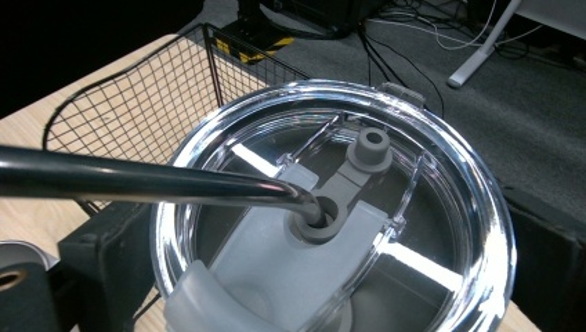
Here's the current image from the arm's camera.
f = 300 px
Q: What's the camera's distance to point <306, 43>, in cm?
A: ~161.7 centimetres
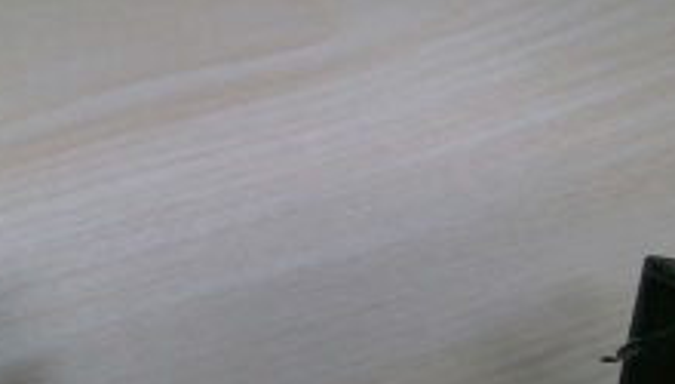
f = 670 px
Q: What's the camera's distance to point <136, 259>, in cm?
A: ~11.2 centimetres
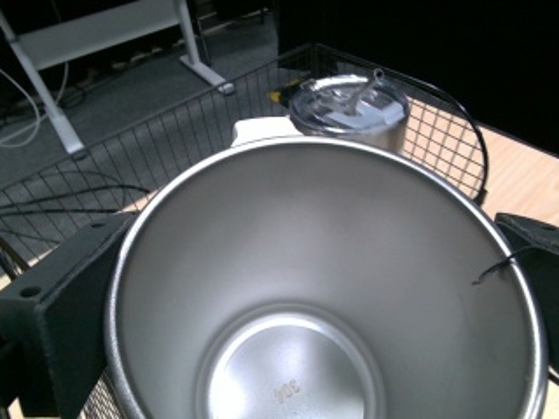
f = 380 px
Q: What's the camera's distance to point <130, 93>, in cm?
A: ~195.2 centimetres
